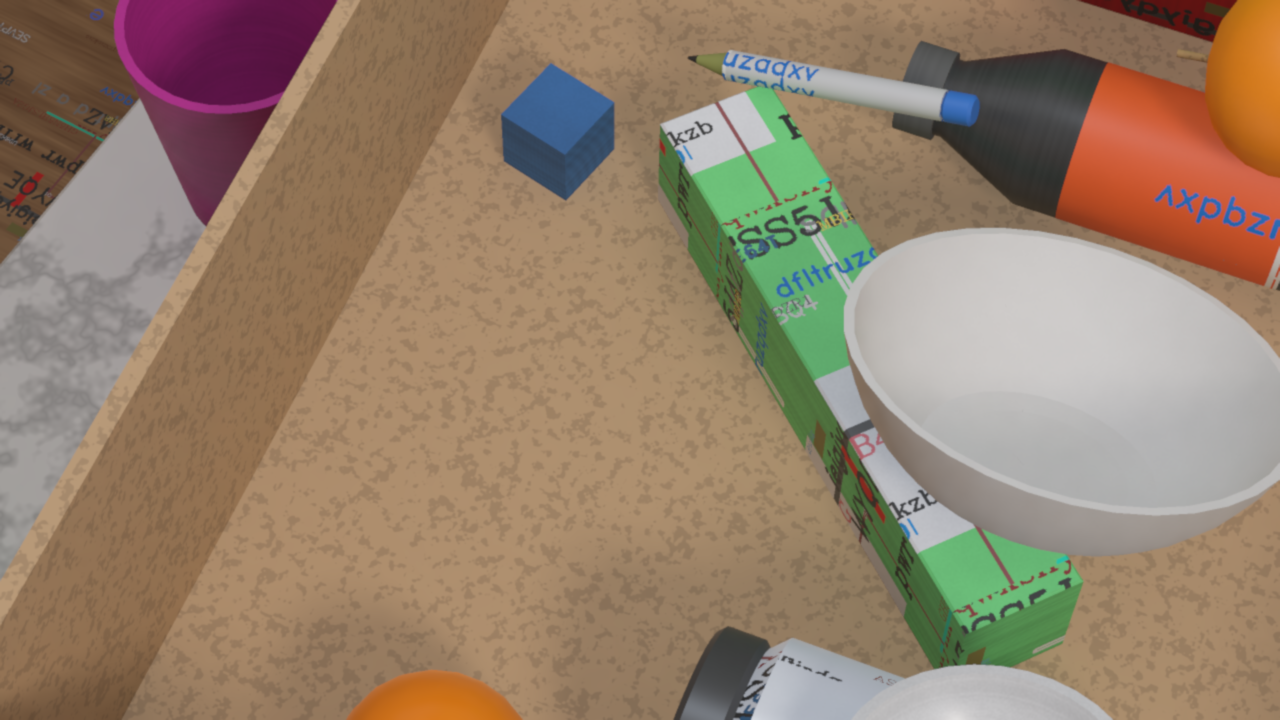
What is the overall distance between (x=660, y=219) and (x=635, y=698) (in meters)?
0.171

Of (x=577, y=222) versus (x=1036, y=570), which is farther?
(x=577, y=222)

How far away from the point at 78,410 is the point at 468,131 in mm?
160

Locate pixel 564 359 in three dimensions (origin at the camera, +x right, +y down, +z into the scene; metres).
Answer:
(-0.024, 0.000, 0.856)

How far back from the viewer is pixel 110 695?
0.774 m

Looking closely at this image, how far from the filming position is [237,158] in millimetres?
826

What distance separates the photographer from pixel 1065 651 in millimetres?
805

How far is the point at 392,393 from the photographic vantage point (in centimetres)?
84.9

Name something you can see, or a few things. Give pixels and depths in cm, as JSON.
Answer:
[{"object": "bowl", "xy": [1063, 389], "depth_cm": 80.4}, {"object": "pen", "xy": [843, 86], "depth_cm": 83.9}]

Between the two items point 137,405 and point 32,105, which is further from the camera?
point 32,105

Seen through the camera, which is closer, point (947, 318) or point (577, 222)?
point (947, 318)

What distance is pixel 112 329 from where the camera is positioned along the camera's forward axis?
0.863 metres

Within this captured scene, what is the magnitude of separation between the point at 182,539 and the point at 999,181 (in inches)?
11.15

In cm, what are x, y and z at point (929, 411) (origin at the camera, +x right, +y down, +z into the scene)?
(8.5, 1.5, 78.6)

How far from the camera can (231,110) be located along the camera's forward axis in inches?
31.55

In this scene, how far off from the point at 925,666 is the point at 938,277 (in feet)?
0.381

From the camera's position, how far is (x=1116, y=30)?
0.926 metres

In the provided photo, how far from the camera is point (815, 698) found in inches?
28.21
